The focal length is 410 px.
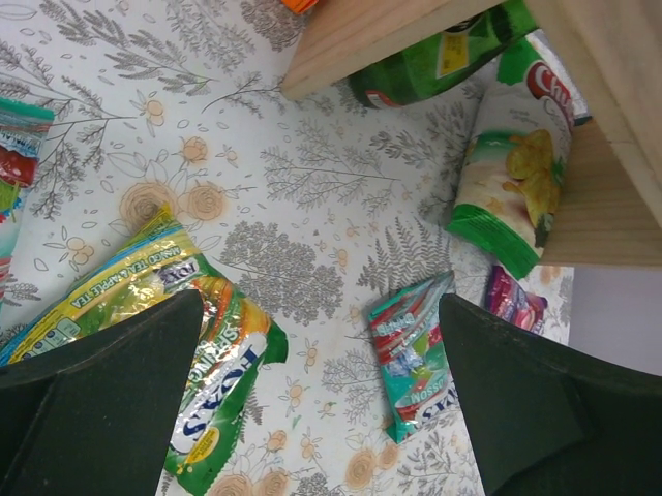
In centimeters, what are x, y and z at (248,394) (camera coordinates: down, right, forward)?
(10.9, -5.7, 31.1)

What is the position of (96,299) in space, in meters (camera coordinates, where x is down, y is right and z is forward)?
(0.029, -0.136, 0.242)

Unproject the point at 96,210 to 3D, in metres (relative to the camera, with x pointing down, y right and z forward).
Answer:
(-0.027, -0.147, 0.262)

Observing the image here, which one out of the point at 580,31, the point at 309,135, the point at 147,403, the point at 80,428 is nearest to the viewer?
the point at 80,428

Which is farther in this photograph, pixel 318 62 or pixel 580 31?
pixel 318 62

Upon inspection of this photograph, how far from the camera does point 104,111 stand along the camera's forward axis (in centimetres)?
26.4

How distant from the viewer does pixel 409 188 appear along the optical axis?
446 mm

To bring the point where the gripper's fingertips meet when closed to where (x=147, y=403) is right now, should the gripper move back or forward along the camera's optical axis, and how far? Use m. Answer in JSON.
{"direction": "back", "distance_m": 0.045}

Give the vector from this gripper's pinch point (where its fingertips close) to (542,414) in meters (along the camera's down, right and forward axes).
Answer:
(0.014, 0.045, -0.070)

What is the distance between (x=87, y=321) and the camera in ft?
0.79

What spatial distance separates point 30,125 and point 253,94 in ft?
0.52

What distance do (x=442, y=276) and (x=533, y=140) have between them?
0.605ft

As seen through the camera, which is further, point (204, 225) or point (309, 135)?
point (309, 135)

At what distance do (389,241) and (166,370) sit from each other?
1.103ft

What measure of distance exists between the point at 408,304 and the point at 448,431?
20.3 centimetres

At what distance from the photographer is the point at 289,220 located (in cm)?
35.2

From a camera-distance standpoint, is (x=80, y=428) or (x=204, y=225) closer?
(x=80, y=428)

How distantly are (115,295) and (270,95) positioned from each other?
0.20 m

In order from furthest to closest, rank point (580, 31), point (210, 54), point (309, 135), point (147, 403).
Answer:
point (309, 135), point (210, 54), point (580, 31), point (147, 403)

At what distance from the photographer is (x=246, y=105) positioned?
325 millimetres

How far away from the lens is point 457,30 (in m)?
0.29

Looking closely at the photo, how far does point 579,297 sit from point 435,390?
19.15 inches

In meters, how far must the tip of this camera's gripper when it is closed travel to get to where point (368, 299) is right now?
0.27

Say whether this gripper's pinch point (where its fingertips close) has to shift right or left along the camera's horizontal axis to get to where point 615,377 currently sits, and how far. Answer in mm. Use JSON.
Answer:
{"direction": "right", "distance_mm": 54}

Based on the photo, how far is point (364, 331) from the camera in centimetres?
41.1

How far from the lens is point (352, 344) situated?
400 millimetres

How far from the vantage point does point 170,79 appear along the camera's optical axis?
0.29 metres
